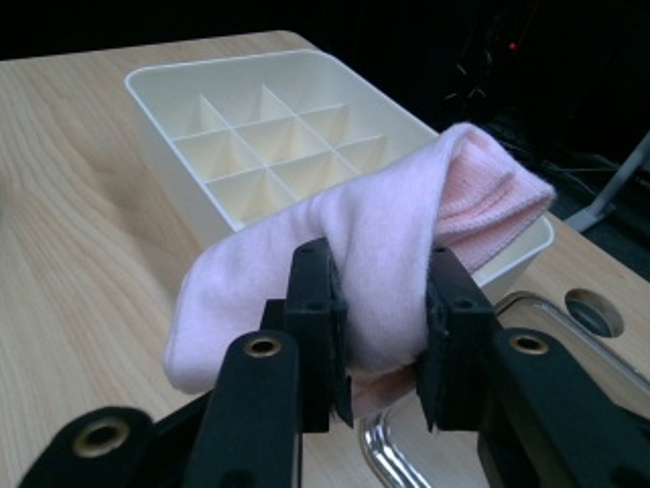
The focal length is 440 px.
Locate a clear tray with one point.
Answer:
[598,364]

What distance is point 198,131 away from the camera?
0.402 meters

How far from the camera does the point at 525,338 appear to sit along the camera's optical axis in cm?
6.8

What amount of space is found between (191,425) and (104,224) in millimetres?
308

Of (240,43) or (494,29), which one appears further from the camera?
(494,29)

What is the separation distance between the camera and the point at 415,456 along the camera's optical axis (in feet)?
0.816

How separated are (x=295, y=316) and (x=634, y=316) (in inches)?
15.64

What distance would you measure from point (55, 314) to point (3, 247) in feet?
0.238

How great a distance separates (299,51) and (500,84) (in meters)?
1.548

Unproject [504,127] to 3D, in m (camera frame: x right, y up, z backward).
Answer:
(0.735, 0.478, -1.787)

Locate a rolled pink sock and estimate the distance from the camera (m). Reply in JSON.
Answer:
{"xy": [360, 245], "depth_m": 0.092}

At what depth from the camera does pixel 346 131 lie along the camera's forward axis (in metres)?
0.431

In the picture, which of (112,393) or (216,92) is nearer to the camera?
(112,393)

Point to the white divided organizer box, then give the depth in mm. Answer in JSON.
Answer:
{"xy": [248, 133], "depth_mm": 372}

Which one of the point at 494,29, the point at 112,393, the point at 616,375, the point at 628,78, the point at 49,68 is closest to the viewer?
the point at 112,393

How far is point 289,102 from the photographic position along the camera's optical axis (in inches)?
17.33

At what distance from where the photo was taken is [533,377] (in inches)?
2.34

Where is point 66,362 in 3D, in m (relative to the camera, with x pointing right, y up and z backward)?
(-0.149, -0.068, -0.255)

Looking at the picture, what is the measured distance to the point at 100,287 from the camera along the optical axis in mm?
294

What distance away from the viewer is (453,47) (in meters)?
1.427
